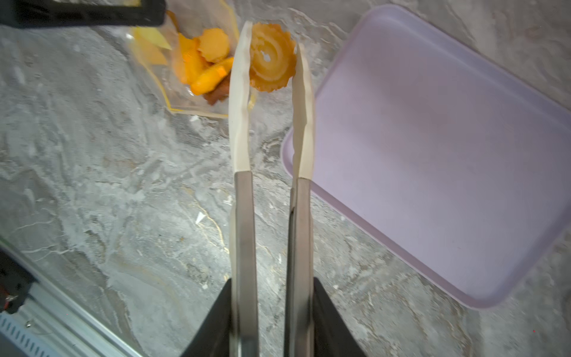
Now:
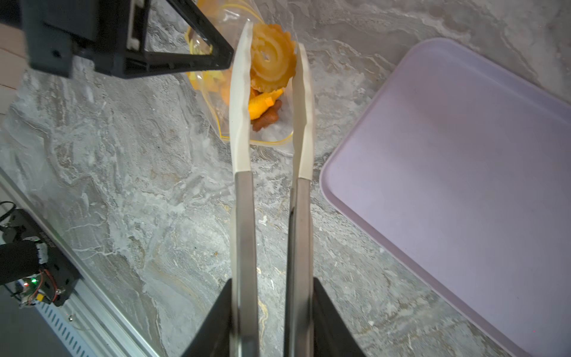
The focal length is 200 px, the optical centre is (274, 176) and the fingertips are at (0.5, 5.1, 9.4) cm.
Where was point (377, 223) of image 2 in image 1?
[340, 195]
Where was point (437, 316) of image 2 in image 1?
[392, 273]
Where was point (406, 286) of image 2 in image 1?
[365, 249]
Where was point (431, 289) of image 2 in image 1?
[388, 249]
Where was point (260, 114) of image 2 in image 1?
[213, 86]
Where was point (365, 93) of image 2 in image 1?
[322, 64]
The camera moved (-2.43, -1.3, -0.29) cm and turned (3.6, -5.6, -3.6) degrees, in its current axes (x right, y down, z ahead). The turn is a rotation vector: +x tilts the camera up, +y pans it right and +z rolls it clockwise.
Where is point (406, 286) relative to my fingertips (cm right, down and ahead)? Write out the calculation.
In image 1: (365, 249)
Lens distortion: small
With the camera's turn undone = (365, 249) rotated by (-3.6, 5.6, 3.6) degrees = (387, 275)
Disparity in x = 387 − 406 = -19 px
Pixels from centre = 387 − 274 = 113 px
Depth = (focal length × move right − pixels from centre × move ahead) ÷ disparity = (200 × (-2.43) − 113 × (-0.29)) ÷ (-19) = (-486 − (-32.77)) ÷ (-19) = -453.23 ÷ (-19) = 23.9 cm
Right of the camera ≈ 15.9 cm
Down from the camera ≈ 12.4 cm
Offset = (right, down, depth) − fingertips = (15.9, 12.4, 23.9) − (0.5, 5.1, 9.4) = (15.4, 7.3, 14.5) cm
Is that point where the fingertips would close? no
